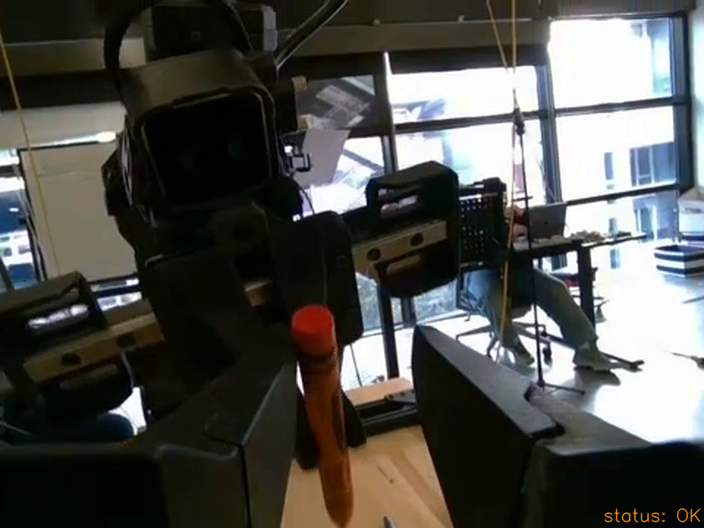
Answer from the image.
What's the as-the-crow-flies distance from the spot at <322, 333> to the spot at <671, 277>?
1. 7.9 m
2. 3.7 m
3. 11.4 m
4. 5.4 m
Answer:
4. 5.4 m
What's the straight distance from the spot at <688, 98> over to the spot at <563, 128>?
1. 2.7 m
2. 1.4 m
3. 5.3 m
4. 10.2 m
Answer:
2. 1.4 m
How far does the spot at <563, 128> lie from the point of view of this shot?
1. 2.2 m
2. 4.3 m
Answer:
2. 4.3 m
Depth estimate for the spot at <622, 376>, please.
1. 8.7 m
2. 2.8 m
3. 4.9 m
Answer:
2. 2.8 m
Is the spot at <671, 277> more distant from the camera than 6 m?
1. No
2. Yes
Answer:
1. No
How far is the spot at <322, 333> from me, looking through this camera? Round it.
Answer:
0.1 m
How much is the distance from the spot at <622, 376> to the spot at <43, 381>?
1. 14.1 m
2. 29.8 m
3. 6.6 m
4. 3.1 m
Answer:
4. 3.1 m
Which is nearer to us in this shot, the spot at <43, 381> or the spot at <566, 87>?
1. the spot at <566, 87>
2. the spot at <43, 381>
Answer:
2. the spot at <43, 381>
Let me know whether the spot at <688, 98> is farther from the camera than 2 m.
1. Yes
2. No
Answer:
1. Yes
